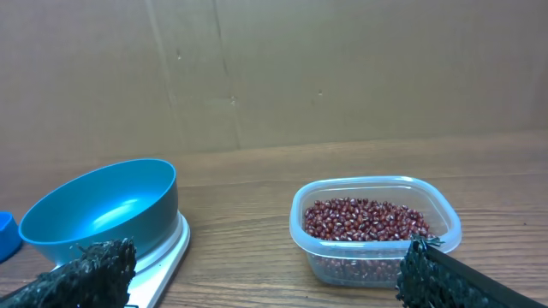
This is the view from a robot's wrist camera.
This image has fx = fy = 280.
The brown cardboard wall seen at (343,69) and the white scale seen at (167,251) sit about 454 millimeters from each other.
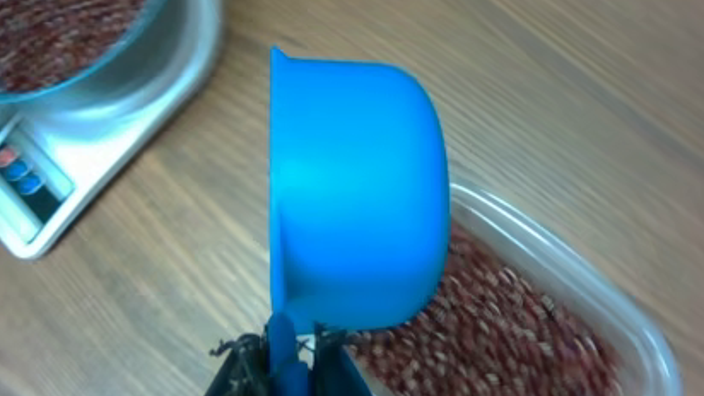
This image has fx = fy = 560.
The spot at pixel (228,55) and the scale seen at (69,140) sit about 119 millimeters from each other.
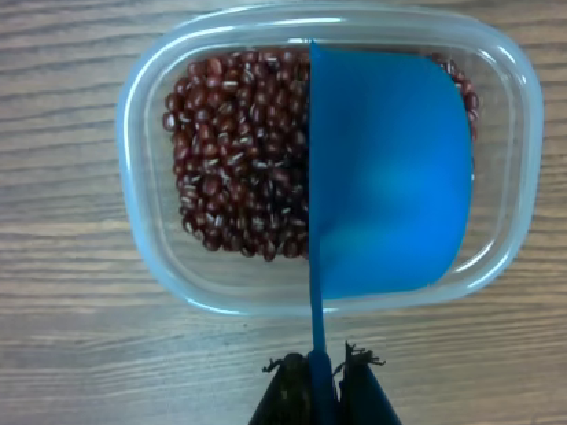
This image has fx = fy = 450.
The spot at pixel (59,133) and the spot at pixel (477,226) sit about 225 millimeters from each other.
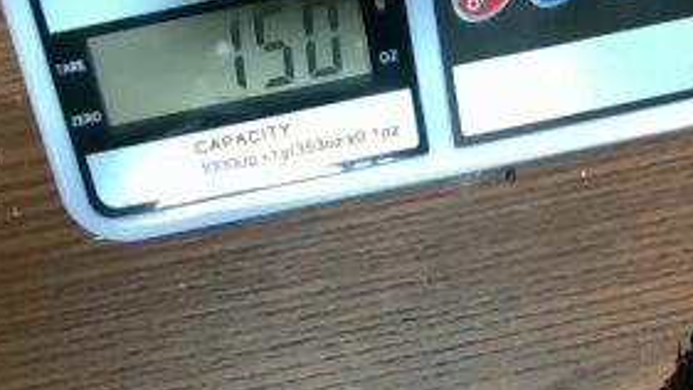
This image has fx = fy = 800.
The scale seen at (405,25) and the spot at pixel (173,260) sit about 74 millimeters from each other.
